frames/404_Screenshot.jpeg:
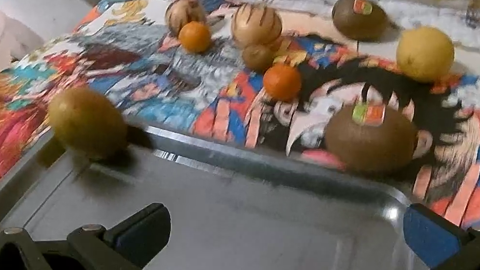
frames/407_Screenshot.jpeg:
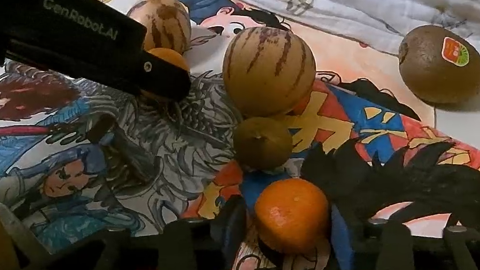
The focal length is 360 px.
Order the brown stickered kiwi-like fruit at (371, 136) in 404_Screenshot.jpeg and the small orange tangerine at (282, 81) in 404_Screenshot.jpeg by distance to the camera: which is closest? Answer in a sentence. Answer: The brown stickered kiwi-like fruit is nearer the lens.
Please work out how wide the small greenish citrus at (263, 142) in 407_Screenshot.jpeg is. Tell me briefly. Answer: Probably around 29 mm.
